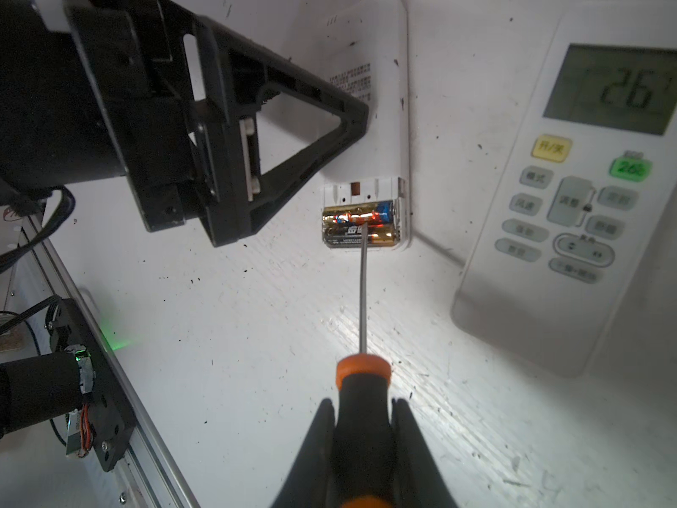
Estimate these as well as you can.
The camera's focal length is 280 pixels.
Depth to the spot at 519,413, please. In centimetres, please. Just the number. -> 12.3
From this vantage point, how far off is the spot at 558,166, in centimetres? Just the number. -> 10.3
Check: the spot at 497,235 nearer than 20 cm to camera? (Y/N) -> Y
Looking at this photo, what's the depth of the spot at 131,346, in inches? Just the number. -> 12.5
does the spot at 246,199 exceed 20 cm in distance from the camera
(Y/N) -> N
